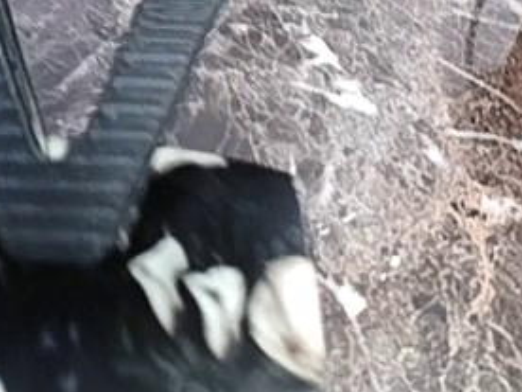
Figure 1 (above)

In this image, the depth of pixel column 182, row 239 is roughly 3.2 inches.
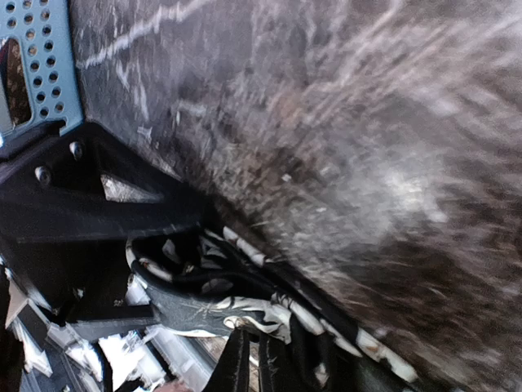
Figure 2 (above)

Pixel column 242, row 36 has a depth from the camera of 2.3 inches.
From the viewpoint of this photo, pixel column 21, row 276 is 3.4 inches away.
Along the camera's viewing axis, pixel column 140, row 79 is 4.3 inches out.
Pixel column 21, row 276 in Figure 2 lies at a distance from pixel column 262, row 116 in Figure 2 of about 4.6 inches.
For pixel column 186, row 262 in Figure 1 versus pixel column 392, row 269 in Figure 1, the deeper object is pixel column 392, row 269 in Figure 1.
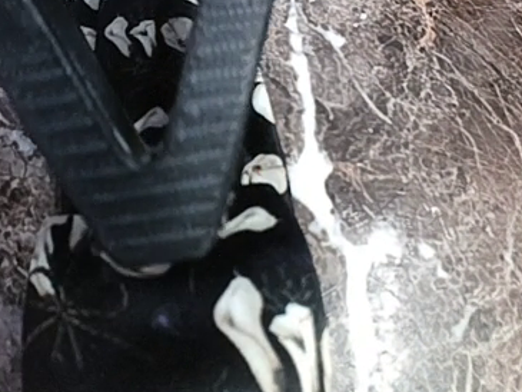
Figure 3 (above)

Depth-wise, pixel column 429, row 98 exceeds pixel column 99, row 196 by 3.6 inches.
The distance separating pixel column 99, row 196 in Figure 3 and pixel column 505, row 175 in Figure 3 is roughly 5.1 inches.
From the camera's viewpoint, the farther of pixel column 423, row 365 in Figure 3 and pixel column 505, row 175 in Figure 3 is pixel column 505, row 175 in Figure 3.
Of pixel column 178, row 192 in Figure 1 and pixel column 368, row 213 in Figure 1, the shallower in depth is pixel column 178, row 192 in Figure 1.
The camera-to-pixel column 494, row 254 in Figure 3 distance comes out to 5.1 inches.
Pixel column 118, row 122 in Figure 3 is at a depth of 2.5 inches.
